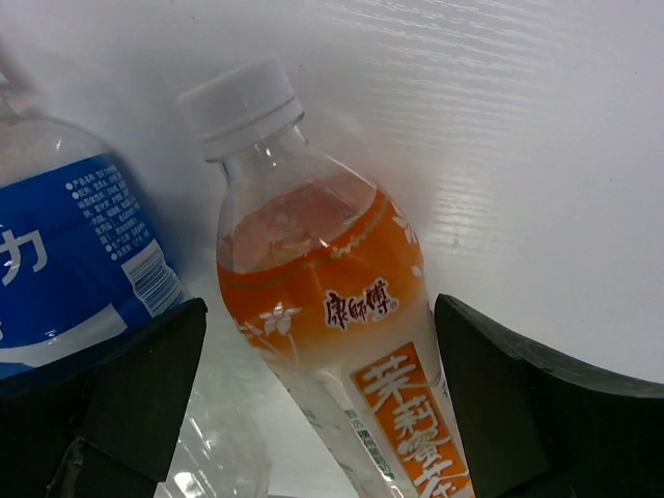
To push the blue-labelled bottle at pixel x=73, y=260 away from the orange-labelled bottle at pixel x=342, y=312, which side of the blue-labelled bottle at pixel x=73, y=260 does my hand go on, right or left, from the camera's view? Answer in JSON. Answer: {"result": "right"}
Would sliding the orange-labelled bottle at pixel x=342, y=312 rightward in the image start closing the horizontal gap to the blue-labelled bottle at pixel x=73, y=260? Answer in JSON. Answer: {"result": "no"}
